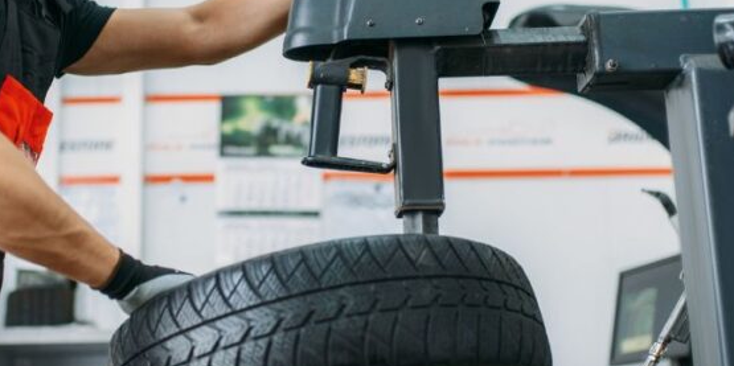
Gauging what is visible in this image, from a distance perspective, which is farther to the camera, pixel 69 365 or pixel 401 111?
pixel 69 365

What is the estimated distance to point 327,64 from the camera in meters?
1.20

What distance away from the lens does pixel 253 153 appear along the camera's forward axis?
142 inches

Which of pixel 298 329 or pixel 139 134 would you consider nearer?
pixel 298 329

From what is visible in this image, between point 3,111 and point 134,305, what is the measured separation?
0.94ft

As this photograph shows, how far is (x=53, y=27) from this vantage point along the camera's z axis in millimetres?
1368

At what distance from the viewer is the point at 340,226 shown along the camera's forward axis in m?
3.58

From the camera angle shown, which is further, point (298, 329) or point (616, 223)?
point (616, 223)

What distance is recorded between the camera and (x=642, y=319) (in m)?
3.19

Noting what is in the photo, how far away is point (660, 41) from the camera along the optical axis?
114 cm

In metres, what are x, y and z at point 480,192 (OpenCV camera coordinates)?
(0.36, 0.03, 3.62)

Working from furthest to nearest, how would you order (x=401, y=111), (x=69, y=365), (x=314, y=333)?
(x=69, y=365) > (x=401, y=111) > (x=314, y=333)

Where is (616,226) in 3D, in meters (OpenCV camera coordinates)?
(0.78, 0.14, 3.63)

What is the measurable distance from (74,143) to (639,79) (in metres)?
2.67

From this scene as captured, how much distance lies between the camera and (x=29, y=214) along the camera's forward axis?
40.1 inches

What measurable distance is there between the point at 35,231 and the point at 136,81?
2624mm

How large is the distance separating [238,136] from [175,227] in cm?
36

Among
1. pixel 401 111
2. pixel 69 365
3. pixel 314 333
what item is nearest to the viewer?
pixel 314 333

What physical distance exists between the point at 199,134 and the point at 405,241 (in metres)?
2.72

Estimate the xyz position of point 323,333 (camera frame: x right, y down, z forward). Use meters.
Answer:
(-0.04, 0.12, 0.90)

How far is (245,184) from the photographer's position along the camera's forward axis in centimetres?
358

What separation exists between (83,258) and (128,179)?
97.3 inches

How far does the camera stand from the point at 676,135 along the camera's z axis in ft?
3.75
